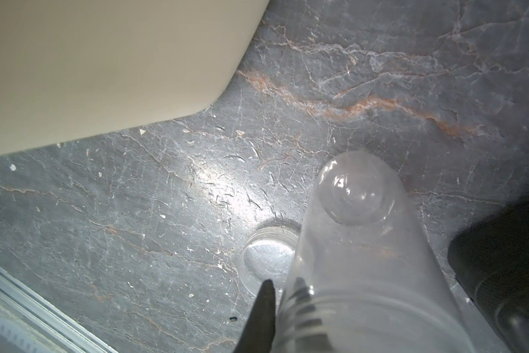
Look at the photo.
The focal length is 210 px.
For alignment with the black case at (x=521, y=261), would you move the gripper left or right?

Relative to my fingers, the black case at (x=521, y=261) is on my right.

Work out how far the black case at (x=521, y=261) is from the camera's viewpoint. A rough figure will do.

Along the camera's viewing axis, the black case at (x=521, y=261) is 12 cm out.

